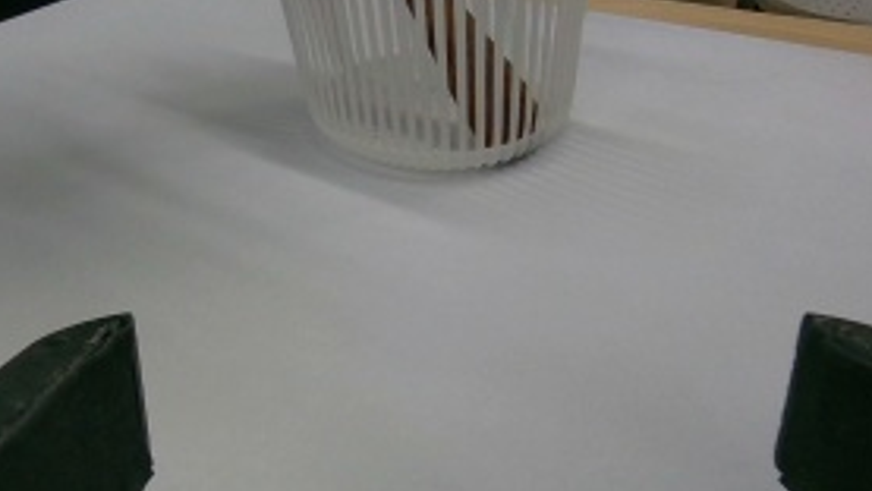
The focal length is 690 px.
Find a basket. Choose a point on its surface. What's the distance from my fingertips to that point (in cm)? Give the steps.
Where the fingertips would meet: at (452, 335), depth ≈ 11.2 cm
Basket: at (436, 17), depth ≈ 24.9 cm
Ahead = object depth - fingertip depth = 24.9 - 11.2 = 13.7 cm
Right of the fingertips ≈ 0.5 cm
Down from the fingertips ≈ -10.8 cm
Distance = √(ahead² + right² + down²) = √(13.7² + 0.5² + (-10.8)²) = 17.5 cm
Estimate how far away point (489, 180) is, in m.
0.29
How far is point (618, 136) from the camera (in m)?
0.31
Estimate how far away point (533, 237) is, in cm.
25.9
